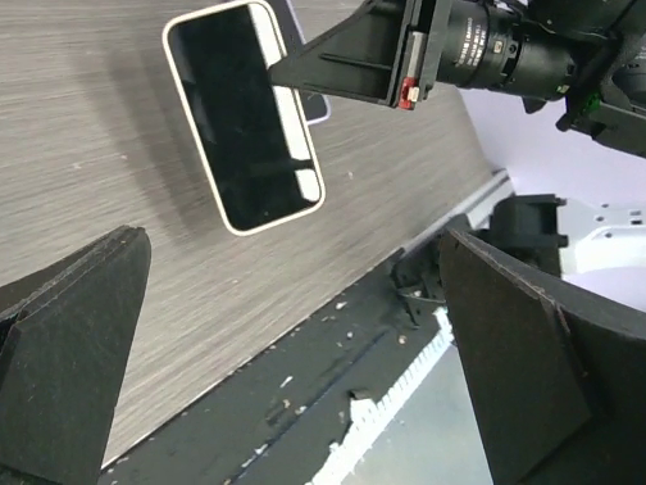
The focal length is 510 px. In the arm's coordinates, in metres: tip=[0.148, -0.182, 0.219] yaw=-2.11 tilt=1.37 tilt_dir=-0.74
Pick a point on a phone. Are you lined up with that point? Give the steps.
Phone: at (248, 122)
Where the gripper would land, going straight down: (43, 316)
Error right in the picture ≈ 0.085 m
Error up in the picture ≈ 0.129 m
Picture right, in the arm's axes = (cos(yaw), sin(yaw)) = (cos(-2.11), sin(-2.11)) = (-0.513, -0.858)
Picture up, in the arm's axes = (-sin(yaw), cos(yaw)) = (0.858, -0.513)
Move = error right × picture right + error up × picture up = 0.085 × (-0.513, -0.858) + 0.129 × (0.858, -0.513) = (0.067, -0.139) m
Goal = tip + move = (0.148, -0.182) + (0.067, -0.139) = (0.215, -0.321) m
Length of the move = √(0.067² + (-0.139)²) = 0.154 m
Lined up (within 0.02 m)? 0.154 ≥ 0.02, so no
